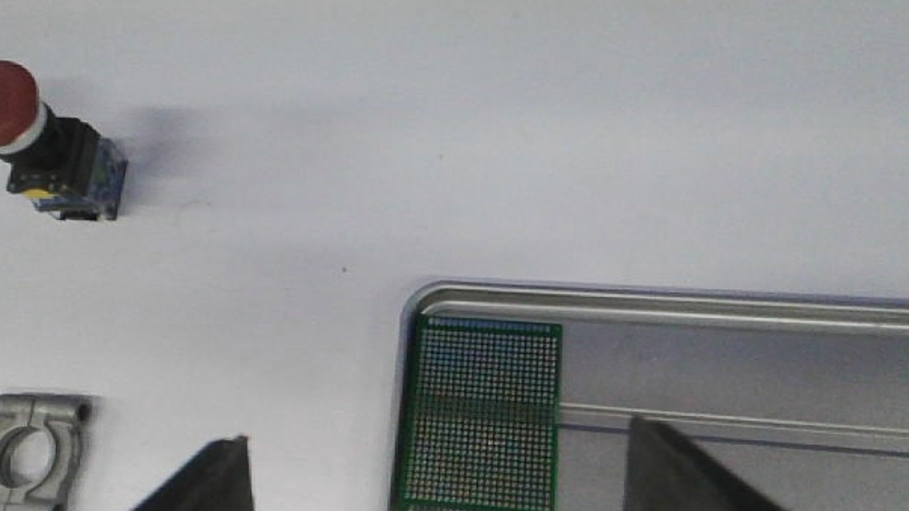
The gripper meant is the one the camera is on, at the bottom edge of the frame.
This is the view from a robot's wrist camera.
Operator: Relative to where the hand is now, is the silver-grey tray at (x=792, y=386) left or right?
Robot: The answer is right.
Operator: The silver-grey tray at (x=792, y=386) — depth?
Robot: I'd say 284 mm.
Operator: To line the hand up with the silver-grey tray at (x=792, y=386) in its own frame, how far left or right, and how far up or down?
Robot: You'd move 136 mm to the right and 66 mm down.
